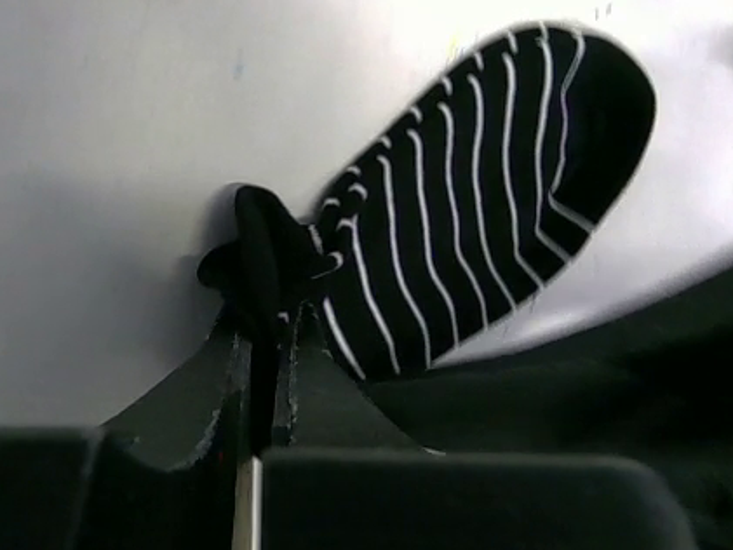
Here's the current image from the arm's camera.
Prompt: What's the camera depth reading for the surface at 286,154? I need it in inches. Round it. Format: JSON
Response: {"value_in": 6}

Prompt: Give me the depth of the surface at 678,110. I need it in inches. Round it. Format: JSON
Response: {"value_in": 11}

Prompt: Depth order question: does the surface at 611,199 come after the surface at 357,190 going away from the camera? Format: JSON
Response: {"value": true}

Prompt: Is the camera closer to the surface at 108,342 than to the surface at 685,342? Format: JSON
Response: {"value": true}

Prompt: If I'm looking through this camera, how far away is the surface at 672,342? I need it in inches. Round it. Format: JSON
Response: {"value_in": 7}

